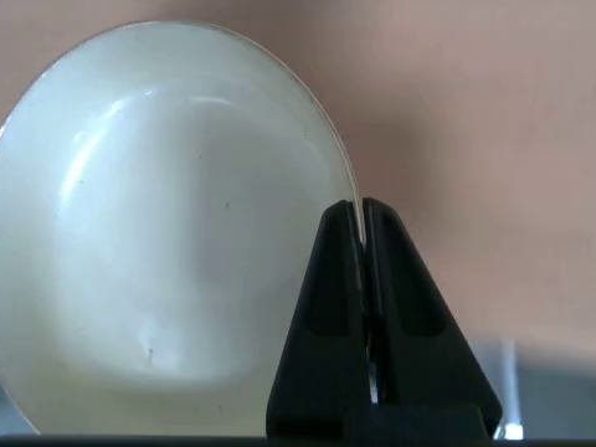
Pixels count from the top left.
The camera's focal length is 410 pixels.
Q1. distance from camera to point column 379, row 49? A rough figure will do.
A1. 0.19 m

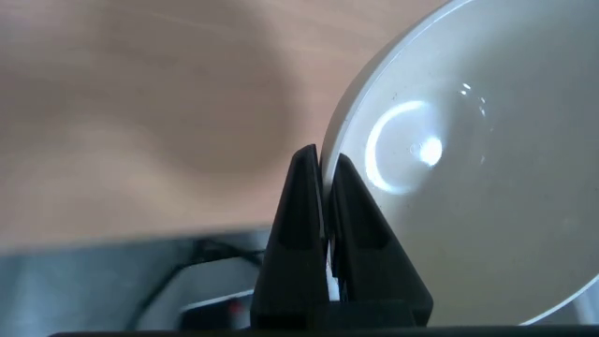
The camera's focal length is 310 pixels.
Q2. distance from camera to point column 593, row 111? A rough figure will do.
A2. 0.15 m

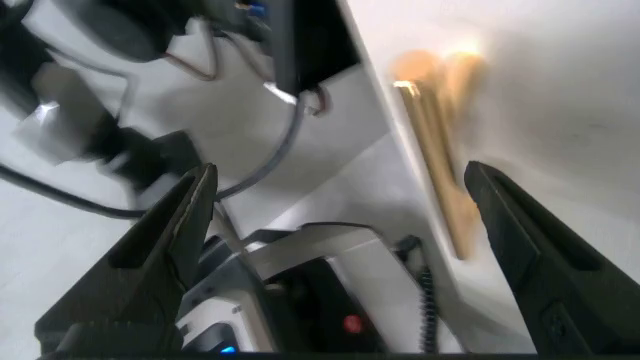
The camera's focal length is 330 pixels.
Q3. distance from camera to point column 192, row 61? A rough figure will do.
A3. 0.61 m

